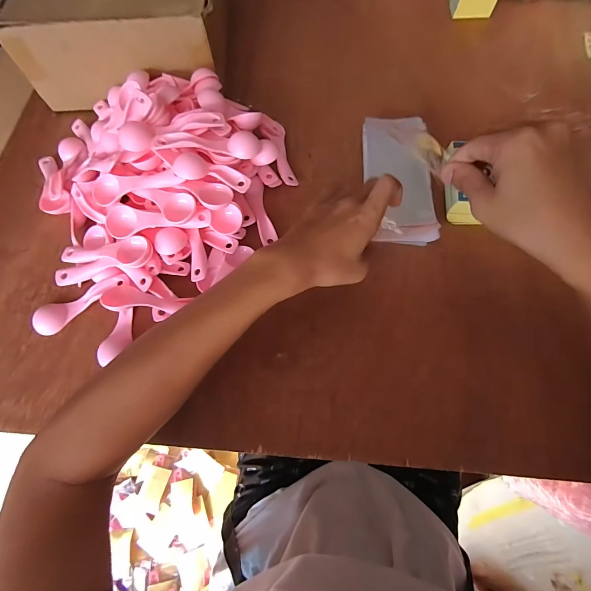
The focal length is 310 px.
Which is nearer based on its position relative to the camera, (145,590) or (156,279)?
(156,279)

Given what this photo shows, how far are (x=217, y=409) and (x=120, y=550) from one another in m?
0.674

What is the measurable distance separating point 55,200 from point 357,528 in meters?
0.556

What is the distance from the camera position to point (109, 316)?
337 millimetres

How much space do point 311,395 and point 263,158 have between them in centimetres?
27.1

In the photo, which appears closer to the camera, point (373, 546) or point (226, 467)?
point (373, 546)

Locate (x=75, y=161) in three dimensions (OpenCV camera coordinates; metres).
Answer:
(-0.299, -0.180, 0.437)

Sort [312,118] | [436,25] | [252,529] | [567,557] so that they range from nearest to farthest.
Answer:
[252,529]
[312,118]
[436,25]
[567,557]

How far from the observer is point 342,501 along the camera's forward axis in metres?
0.401

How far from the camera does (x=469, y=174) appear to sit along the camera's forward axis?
10.46 inches

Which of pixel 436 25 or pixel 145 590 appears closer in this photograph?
pixel 436 25

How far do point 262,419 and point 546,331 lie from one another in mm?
303

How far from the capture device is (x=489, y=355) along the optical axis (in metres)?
0.320

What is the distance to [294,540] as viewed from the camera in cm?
36.5

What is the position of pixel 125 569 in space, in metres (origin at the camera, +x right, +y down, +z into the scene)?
(-0.386, 0.626, 0.665)

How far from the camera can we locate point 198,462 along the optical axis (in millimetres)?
717

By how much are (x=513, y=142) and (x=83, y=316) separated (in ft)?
1.399

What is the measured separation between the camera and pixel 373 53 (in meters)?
0.517

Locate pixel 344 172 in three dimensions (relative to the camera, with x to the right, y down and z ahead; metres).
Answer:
(0.065, -0.160, 0.423)

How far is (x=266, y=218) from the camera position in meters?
0.385

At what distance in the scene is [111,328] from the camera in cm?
33.6

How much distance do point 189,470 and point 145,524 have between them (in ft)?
0.483

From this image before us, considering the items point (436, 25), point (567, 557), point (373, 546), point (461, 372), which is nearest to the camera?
point (461, 372)
